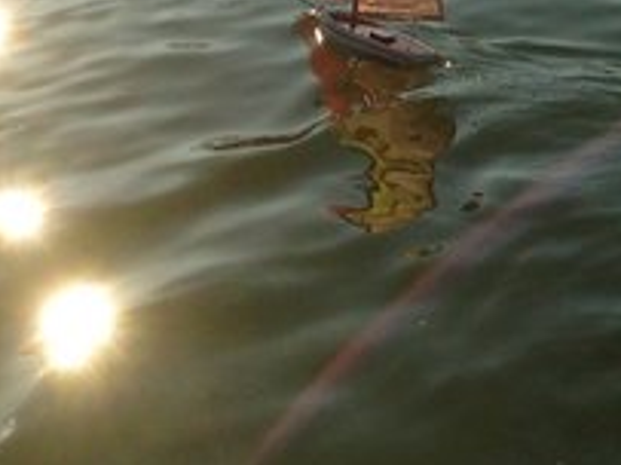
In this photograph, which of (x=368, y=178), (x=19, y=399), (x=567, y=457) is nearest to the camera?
(x=567, y=457)

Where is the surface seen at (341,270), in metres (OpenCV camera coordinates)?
(0.40, 0.46, 15.36)

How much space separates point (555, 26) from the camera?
22.0m

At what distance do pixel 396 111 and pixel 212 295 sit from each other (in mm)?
5626

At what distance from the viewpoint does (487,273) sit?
1481 centimetres

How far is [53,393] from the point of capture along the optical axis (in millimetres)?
13794

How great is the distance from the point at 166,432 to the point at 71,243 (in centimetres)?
457

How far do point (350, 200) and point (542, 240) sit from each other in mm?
2965

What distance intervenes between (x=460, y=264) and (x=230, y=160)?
4.87 m

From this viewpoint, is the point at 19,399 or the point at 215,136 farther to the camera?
the point at 215,136

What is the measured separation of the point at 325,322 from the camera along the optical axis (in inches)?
566

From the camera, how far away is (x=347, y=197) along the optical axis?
17.2 m

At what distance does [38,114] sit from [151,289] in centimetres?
670

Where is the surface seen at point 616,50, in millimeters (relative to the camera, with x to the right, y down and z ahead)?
(5156, -3096, 20539)

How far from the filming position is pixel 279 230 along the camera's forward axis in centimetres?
1650

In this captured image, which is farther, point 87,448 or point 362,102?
point 362,102

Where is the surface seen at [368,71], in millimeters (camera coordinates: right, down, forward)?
(1002, -2701, 21068)

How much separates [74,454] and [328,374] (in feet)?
8.57

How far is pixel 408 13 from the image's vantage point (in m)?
21.5

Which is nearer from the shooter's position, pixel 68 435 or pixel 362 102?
pixel 68 435

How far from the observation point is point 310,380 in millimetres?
13406

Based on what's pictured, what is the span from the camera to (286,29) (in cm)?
2370

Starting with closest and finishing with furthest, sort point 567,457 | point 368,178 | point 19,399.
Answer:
point 567,457 < point 19,399 < point 368,178
